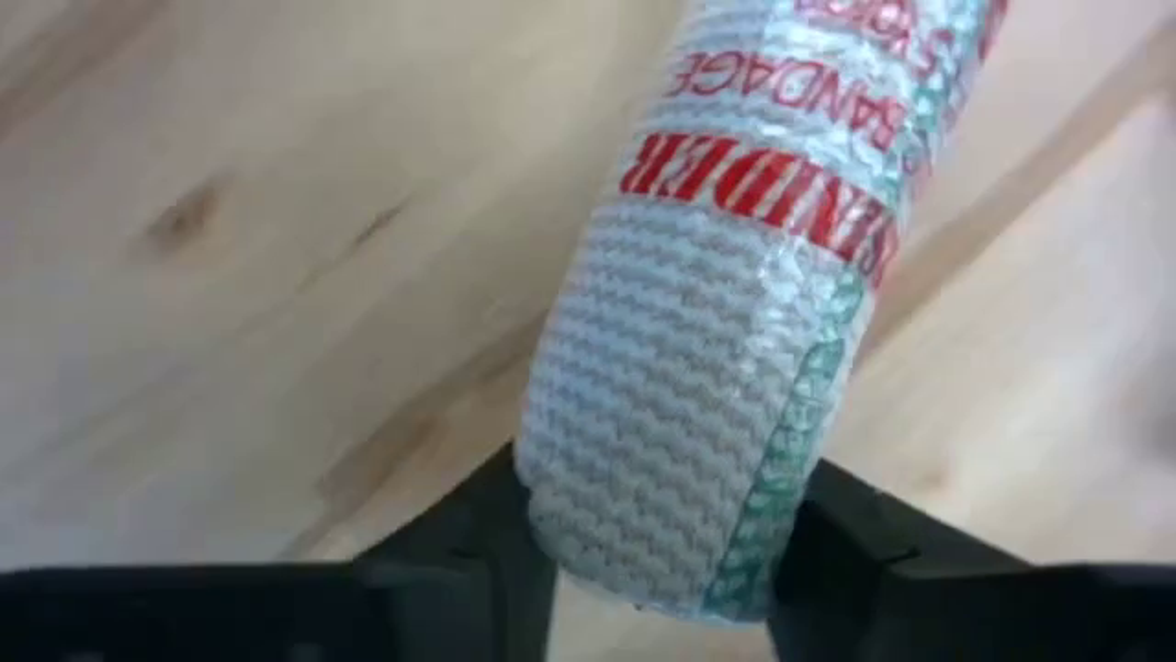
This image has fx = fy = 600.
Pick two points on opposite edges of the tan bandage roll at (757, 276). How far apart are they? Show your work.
True size: about 3.8 cm
Opposite edges: (595, 212), (868, 321)
Size in pixels = sqrt((868 - 595)^2 + (321 - 212)^2) = 294 px
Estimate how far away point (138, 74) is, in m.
0.128
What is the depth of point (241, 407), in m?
0.133
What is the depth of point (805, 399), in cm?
7.1
